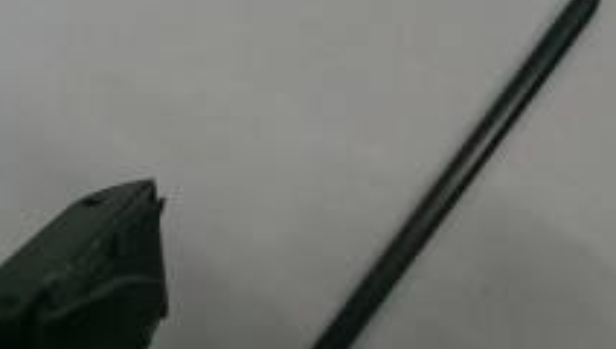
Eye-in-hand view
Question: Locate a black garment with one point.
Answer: I don't see the black garment anywhere in the frame.

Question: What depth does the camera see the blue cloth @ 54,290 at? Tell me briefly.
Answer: I can't find the blue cloth in this picture.

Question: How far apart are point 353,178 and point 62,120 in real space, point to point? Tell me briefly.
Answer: The 3D distance between point 353,178 and point 62,120 comes to 6.1 cm.

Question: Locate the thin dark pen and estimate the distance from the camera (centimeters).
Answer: 425,219, 12.8 cm

